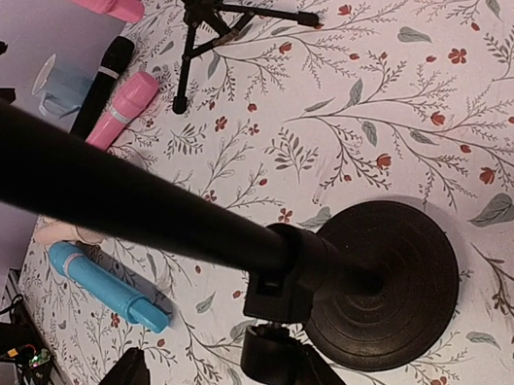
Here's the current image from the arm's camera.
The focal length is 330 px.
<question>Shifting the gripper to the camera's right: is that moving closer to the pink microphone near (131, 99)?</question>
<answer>no</answer>
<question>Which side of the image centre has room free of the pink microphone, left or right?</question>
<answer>right</answer>
